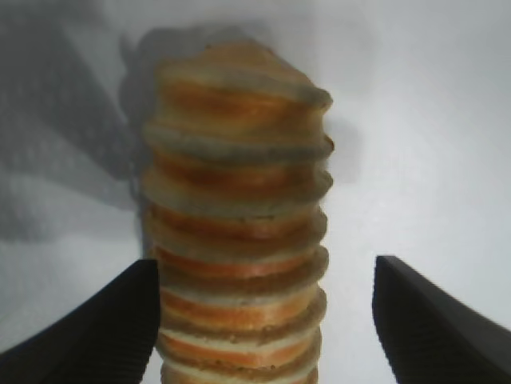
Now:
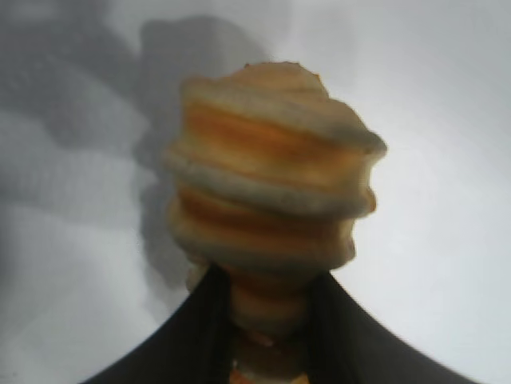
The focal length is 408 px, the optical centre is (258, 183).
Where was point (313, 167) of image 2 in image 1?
moved
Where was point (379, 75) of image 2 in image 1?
[438, 58]
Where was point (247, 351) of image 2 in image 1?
moved
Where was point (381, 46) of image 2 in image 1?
[445, 13]
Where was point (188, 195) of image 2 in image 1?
moved
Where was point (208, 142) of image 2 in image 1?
moved
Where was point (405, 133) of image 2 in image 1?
[466, 143]
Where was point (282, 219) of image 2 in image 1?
moved
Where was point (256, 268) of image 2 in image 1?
moved
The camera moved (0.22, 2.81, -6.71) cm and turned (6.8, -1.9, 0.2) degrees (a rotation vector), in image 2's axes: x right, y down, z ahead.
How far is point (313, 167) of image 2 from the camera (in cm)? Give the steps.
Match in image 1: it moved, so can't triangulate
Estimated depth ≈ 8.9 cm
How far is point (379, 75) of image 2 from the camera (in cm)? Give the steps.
Match in image 1: (438, 58)
Lens distortion: small
With the camera's turn undone = (438, 58) rotated by (-6.8, 1.9, -0.2) degrees = (449, 107)
Disparity in x = 449 − 379 = 70 px
Pixels from centre = 449 − 258 = 191 px
Depth = (focal length × move right − pixels from centre × move ahead) / disparity = (408 × 0.22 − 191 × (-6.71)) / 70 = (89.76 − (-1281.61)) / 70 = 1371.37 / 70 = 19.6 cm
